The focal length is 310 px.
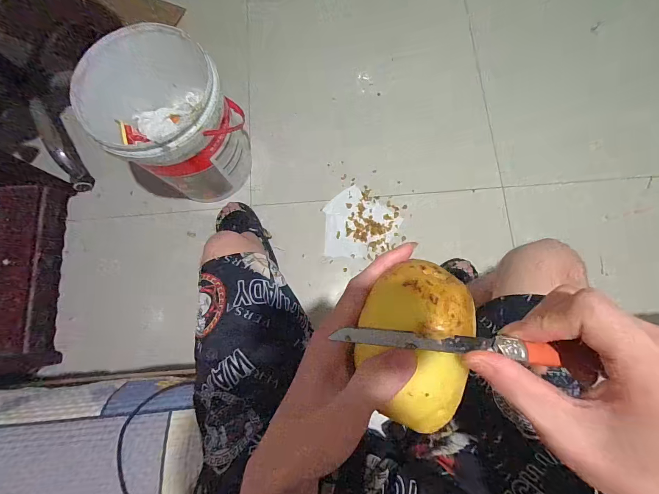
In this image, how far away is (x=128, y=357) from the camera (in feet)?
3.948

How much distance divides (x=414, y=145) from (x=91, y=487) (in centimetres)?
110.5

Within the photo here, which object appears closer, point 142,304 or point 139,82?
point 139,82

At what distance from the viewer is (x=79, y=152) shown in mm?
989

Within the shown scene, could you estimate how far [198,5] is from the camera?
1.122m

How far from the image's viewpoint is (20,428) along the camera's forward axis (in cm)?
50.1

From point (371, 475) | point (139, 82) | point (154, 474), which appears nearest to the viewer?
point (371, 475)

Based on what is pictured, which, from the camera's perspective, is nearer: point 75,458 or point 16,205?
point 75,458

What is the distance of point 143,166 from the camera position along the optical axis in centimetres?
81.8

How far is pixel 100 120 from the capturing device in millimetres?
752

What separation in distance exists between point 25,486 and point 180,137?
638mm

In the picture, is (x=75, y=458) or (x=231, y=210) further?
(x=231, y=210)

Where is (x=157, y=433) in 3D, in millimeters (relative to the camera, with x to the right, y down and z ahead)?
(-268, 291, 485)

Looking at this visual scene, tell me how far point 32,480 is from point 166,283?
913mm

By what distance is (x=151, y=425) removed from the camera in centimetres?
48.8

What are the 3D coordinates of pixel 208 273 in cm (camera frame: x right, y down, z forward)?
(-16.8, 3.6, 43.0)

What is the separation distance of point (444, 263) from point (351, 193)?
0.359 m

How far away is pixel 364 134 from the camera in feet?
3.435

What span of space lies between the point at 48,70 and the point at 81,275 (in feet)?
2.056

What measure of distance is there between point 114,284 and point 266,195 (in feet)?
2.135

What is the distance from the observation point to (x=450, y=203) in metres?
1.001

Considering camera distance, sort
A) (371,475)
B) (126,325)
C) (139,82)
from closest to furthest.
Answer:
(371,475), (139,82), (126,325)

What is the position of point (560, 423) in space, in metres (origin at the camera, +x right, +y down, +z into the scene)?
(0.114, 0.087, 0.154)
